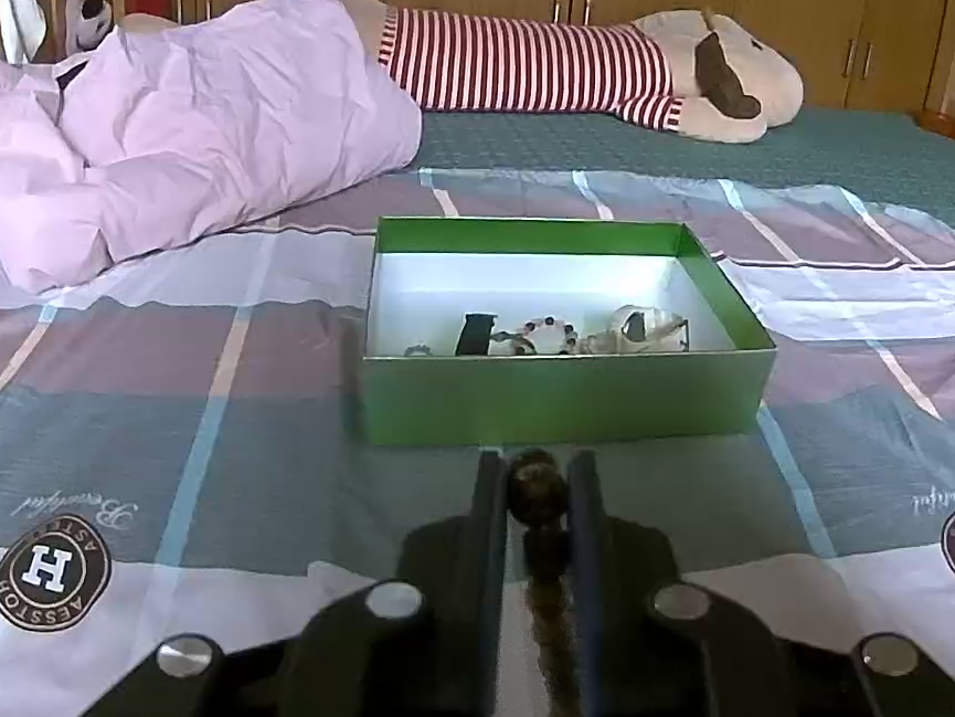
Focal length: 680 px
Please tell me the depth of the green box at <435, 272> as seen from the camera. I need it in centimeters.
~58.5 centimeters
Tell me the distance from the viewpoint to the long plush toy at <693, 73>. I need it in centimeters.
~113.2 centimeters
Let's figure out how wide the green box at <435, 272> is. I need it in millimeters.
~301 millimeters
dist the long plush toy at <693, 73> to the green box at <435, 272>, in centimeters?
~75.9 centimeters
